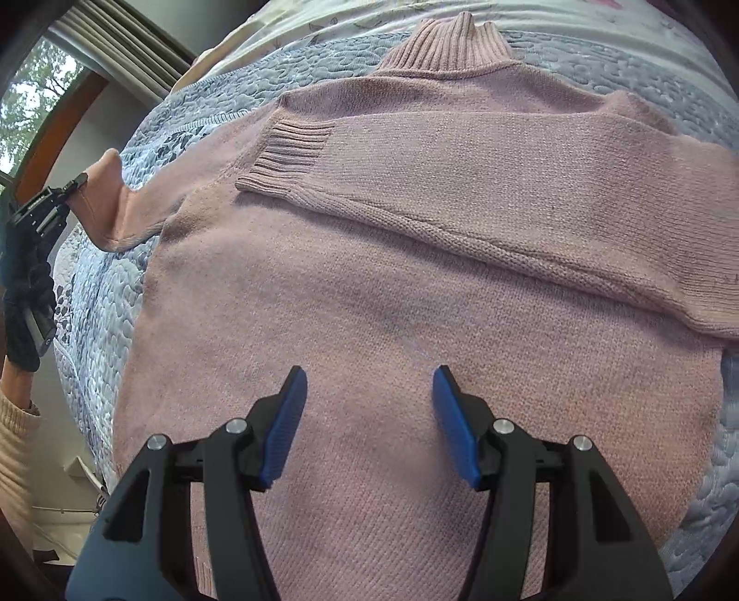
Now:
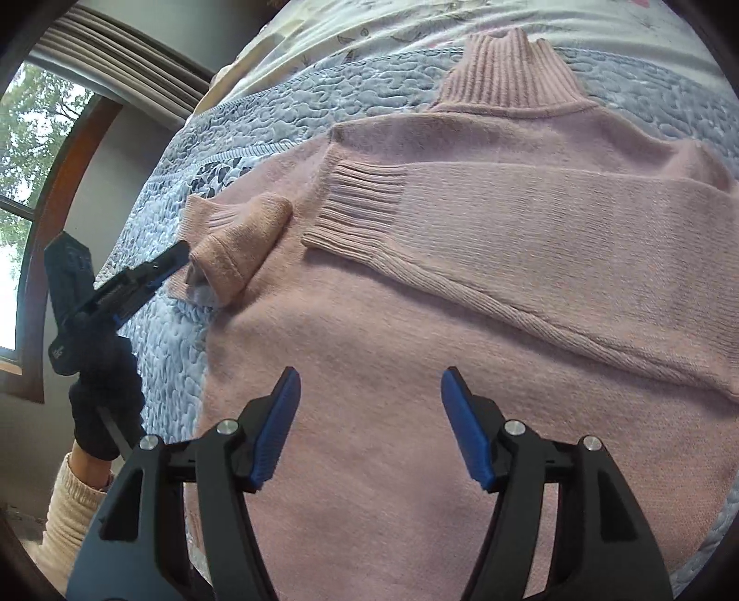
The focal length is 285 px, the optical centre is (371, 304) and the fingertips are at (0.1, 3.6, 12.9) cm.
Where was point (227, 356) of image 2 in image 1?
[158, 290]
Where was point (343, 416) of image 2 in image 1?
[243, 335]
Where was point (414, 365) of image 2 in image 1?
[310, 279]
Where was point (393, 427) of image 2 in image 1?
[286, 344]
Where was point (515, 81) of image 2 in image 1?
[448, 51]
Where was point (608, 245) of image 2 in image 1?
[516, 167]
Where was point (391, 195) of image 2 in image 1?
[317, 143]
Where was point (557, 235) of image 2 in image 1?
[461, 160]
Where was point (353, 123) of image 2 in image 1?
[299, 90]
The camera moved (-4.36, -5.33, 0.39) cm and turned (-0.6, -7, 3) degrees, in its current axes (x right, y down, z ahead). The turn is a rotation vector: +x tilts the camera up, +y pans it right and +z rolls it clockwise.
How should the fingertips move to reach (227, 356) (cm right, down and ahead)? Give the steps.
Same point in image 1: (158, 290)
Lens distortion: too large to triangulate
Depth ≈ 23.2 cm
Right of the camera ≈ -13.1 cm
Down from the camera ≈ 4.8 cm
Offset = (right, down, depth) - fingertips = (-13.1, 4.8, 23.2) - (0.1, 3.6, 12.9) = (-13.2, 1.2, 10.3) cm
If I closed now, would that point be between the fingertips? no
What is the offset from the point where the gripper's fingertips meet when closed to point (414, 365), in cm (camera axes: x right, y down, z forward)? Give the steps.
Same point in image 1: (310, 279)
Lens distortion: small
Corrected for the turn = (310, 279) rotated by (0.6, 7, -3) degrees = (344, 279)
Shift in y = 279 - 365 = -86 px
Pixels from centre = 279 - 304 = -25 px
Depth = (focal length × move down - pixels from centre × move ahead) / shift = (285 × (-5.33) - (-25) × 0.39) / (-86) = (-1519.05 - (-9.75)) / (-86) = -1509.3 / (-86) = 17.6 cm
Right of the camera = (x - centre x) × depth / focal length = (414 - 371) × 17.6 / 285 = 2.7 cm
Down from the camera = (y - centre y) × depth / focal length = (365 - 304) × 17.6 / 285 = 3.8 cm
Offset = (right, down, depth) - fingertips = (2.7, 3.8, 17.6) - (0.1, 3.6, 12.9) = (2.6, 0.2, 4.7) cm
If I closed now, would that point be between the fingertips? no
